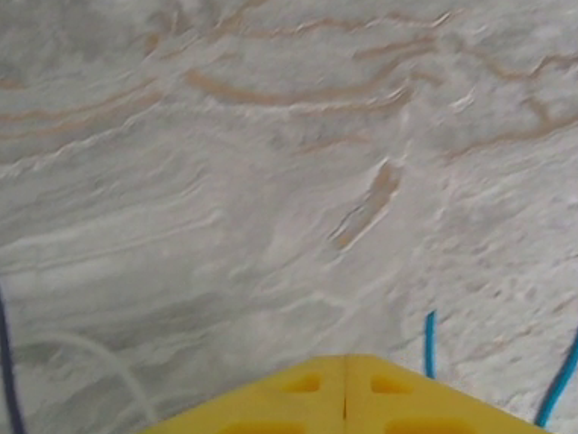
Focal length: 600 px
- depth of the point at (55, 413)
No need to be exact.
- around 117 millimeters
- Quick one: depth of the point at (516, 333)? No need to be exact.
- around 134 millimeters
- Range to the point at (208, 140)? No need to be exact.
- around 131 millimeters
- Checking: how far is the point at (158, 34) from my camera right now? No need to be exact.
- around 133 millimeters
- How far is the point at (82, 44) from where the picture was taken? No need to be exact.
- around 130 millimeters
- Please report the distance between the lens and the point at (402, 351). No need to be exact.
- around 129 millimeters
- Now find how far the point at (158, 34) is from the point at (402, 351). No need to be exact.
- around 88 millimeters
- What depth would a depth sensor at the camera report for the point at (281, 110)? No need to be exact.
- around 134 millimeters
